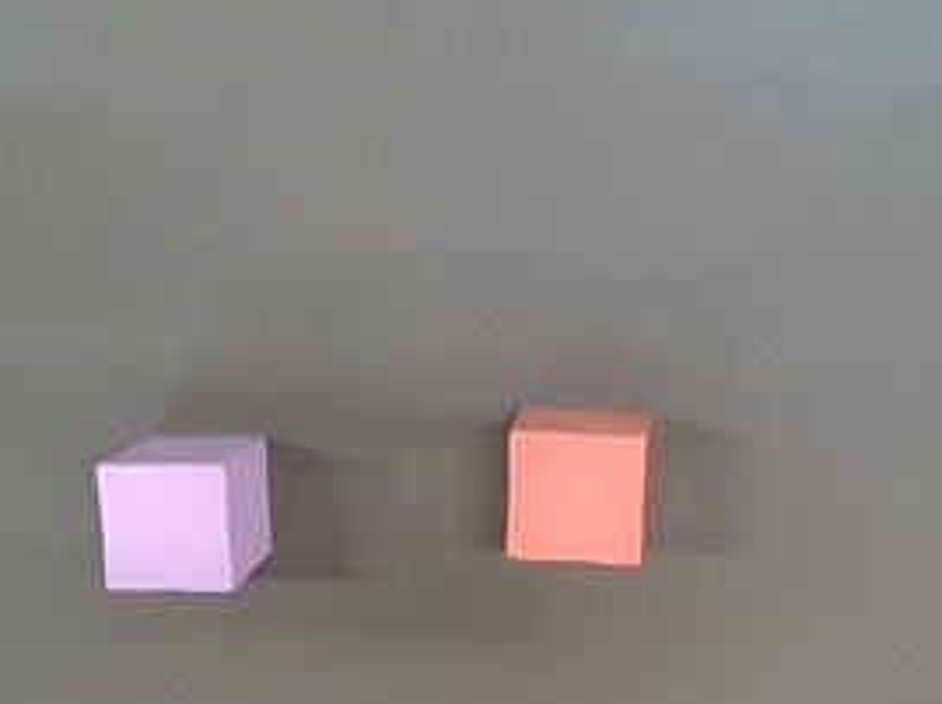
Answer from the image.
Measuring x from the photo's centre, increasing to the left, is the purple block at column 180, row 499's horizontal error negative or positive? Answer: Positive.
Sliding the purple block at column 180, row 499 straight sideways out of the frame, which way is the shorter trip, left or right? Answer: Left.
